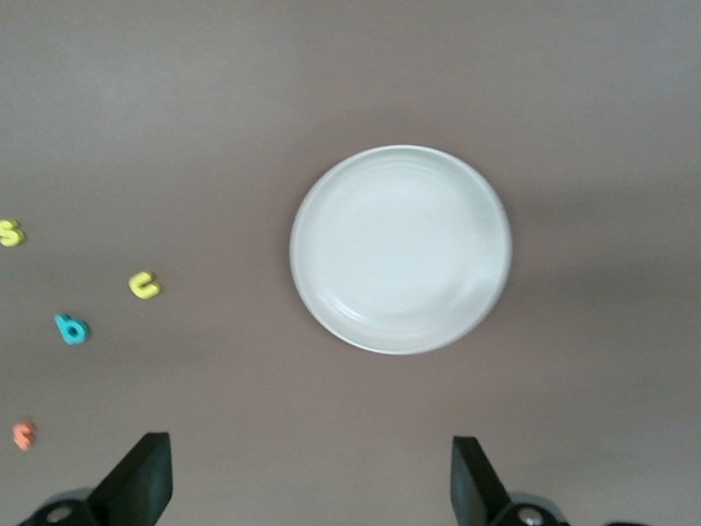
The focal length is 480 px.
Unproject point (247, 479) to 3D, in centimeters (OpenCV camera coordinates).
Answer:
(-11.9, 25.0, 54.1)

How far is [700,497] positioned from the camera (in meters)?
0.523

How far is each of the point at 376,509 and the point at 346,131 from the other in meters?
0.421

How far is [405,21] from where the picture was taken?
1.332ft

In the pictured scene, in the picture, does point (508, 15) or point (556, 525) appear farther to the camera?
point (508, 15)

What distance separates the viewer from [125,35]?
1.364ft

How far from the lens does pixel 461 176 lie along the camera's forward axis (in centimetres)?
42.3

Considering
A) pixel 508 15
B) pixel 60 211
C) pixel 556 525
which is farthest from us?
pixel 60 211

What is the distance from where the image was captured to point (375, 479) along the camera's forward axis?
53.3cm

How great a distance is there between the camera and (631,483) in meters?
0.521

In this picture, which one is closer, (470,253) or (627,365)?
(470,253)

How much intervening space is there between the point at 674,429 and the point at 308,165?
471 mm

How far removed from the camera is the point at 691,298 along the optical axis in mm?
463

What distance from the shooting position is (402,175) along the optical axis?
17.17 inches

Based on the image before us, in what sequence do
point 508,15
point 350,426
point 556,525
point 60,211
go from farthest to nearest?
point 350,426 > point 60,211 > point 508,15 > point 556,525

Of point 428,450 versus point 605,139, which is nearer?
point 605,139

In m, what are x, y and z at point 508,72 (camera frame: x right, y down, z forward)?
(0.136, -0.165, 0.414)

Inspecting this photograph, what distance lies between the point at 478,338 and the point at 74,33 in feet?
1.537

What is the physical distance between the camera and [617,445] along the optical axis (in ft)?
1.669

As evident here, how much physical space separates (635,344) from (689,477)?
18.0cm

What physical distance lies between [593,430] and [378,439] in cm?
23.0

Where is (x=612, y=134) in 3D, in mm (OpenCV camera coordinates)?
(233, -114, 425)

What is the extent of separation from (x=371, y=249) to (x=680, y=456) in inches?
16.05
